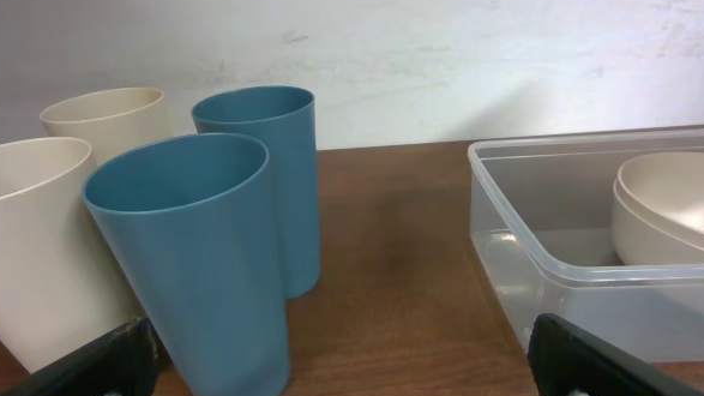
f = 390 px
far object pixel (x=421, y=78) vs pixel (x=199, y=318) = Pixel (x=421, y=78)
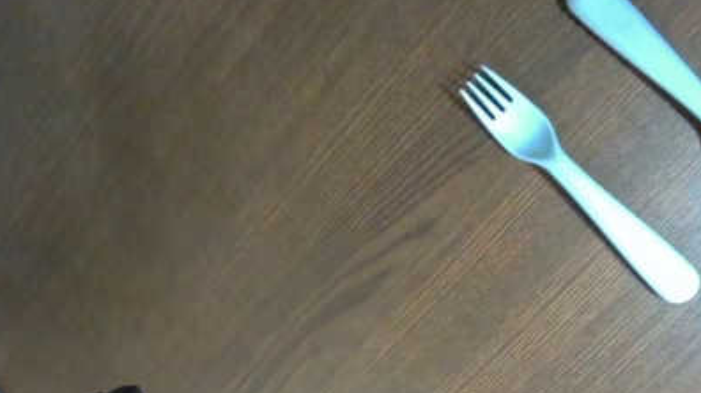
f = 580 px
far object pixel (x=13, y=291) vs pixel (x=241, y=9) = Pixel (x=13, y=291)
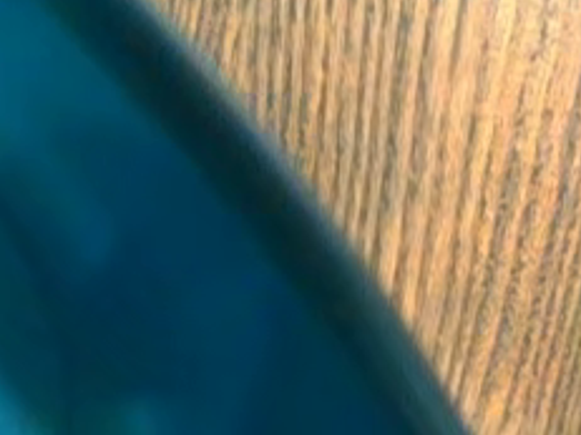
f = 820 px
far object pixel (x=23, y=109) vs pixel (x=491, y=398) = Pixel (x=491, y=398)
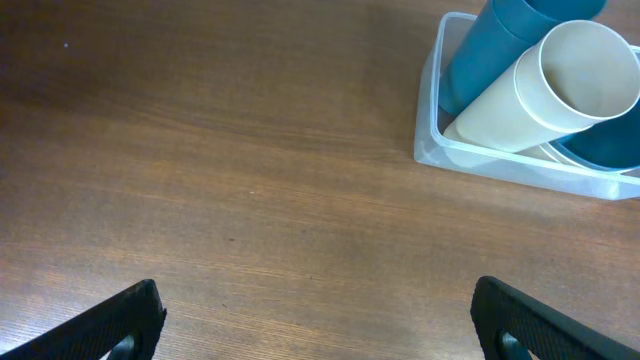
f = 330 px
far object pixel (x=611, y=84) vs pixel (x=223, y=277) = Pixel (x=223, y=277)
